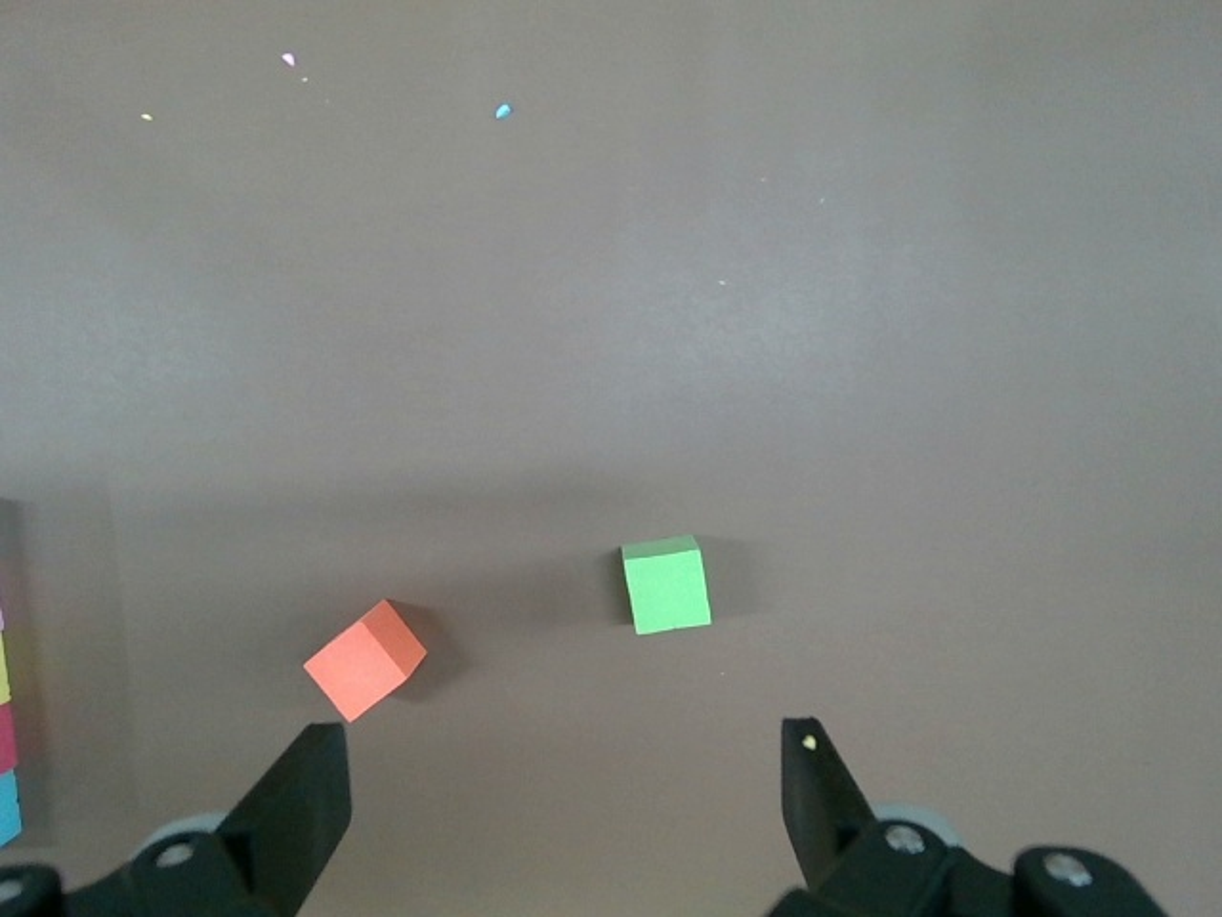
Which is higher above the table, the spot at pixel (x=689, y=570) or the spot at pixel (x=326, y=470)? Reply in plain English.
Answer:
Of the spot at pixel (x=689, y=570) and the spot at pixel (x=326, y=470), the spot at pixel (x=689, y=570) is higher.
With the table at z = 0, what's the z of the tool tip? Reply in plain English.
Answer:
The fingertips are 0.454 m off the table.
